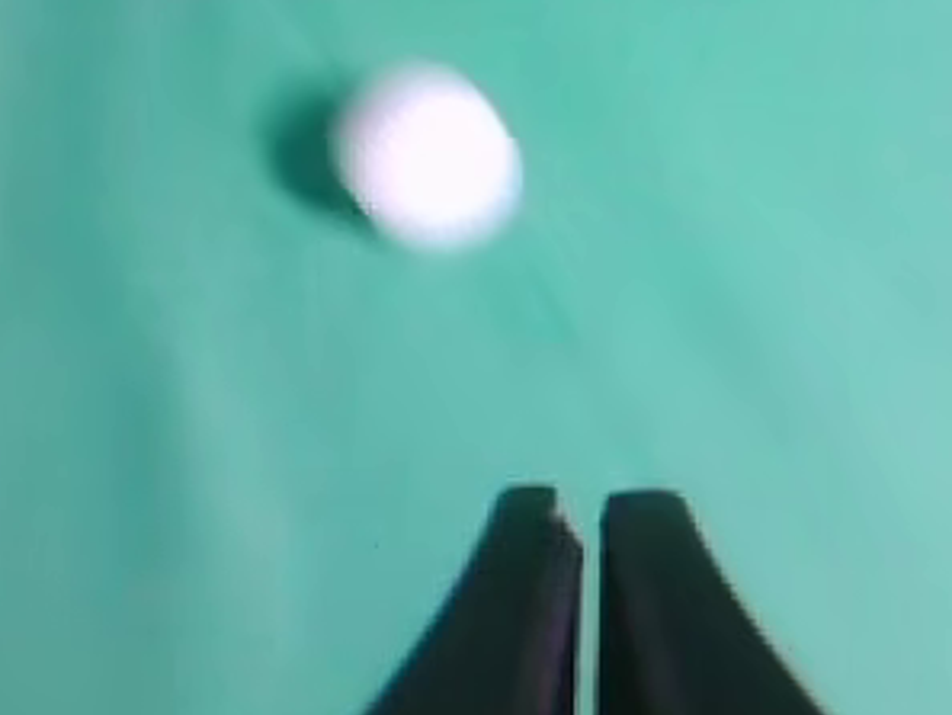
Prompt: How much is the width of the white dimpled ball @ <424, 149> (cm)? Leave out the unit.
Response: 4.1

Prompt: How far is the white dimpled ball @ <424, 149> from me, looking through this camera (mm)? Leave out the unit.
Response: 386

